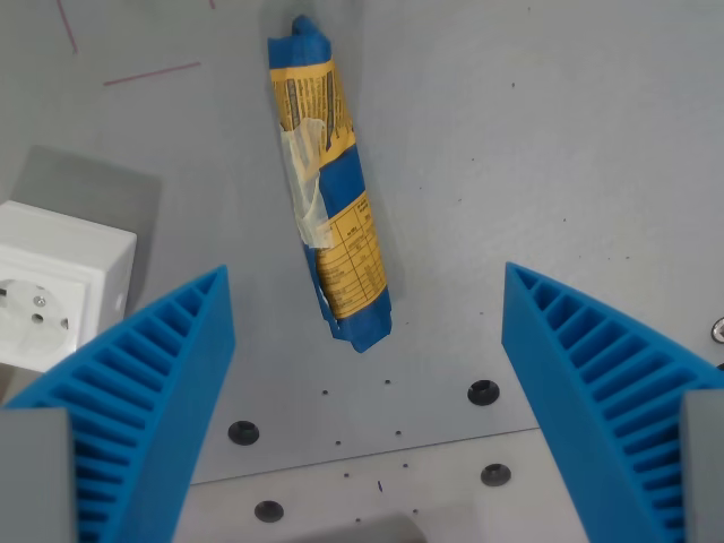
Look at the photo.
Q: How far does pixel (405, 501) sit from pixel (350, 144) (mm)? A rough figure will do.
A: 227
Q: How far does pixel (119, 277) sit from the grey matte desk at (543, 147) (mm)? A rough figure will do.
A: 212
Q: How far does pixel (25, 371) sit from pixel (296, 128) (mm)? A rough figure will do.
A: 212
